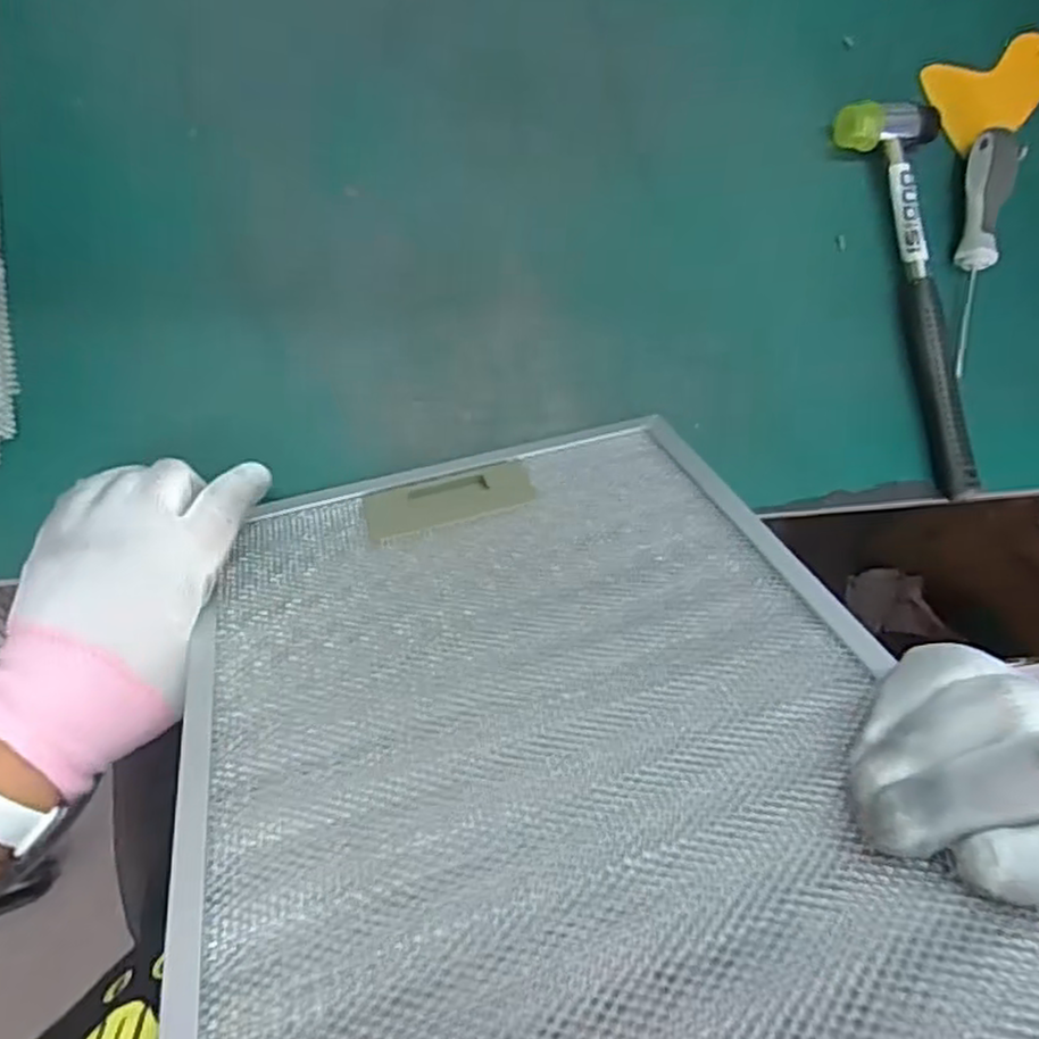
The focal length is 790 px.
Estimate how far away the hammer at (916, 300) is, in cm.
47.7
